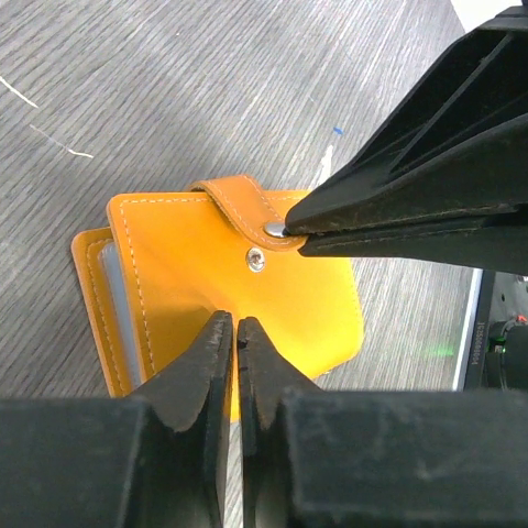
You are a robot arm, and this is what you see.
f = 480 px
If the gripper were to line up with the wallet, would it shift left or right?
left
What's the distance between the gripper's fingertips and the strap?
4.4 centimeters
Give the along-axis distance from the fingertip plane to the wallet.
1.6 centimeters
